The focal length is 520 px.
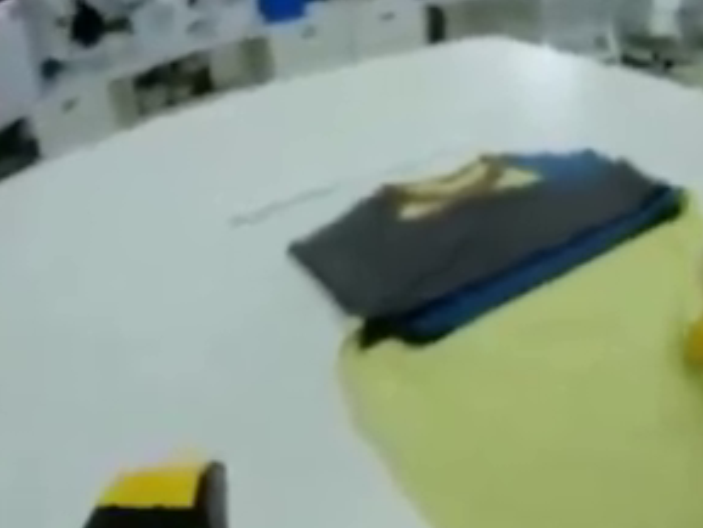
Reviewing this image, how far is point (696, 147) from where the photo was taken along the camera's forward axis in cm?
49.4

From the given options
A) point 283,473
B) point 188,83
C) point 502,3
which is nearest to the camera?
point 283,473

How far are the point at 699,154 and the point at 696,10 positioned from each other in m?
3.48

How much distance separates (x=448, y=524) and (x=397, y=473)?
1.58 inches

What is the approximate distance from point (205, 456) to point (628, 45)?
11.998 ft

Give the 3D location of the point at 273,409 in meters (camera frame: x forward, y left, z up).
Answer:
(0.302, 0.050, -0.086)

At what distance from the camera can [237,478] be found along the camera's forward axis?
0.27 meters

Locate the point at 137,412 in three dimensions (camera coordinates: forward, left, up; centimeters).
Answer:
(32.0, 15.0, -9.7)

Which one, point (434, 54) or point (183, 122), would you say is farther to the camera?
point (434, 54)

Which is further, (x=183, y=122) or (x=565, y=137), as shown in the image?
(x=183, y=122)

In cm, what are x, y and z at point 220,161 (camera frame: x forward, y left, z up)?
(68.6, 18.5, 13.5)

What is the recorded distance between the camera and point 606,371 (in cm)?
26.9

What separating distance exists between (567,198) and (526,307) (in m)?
0.15

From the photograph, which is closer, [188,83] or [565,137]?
[565,137]

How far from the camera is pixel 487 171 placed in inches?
19.81

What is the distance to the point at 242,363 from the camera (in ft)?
1.12

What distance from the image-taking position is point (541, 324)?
313 mm

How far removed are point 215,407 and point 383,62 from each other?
2.999 ft

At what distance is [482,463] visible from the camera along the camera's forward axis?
0.24 meters

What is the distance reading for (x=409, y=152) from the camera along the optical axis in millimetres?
596

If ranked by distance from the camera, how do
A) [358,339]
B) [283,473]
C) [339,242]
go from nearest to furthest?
[283,473]
[358,339]
[339,242]

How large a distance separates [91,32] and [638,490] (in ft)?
19.57

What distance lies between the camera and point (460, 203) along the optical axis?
0.46 metres
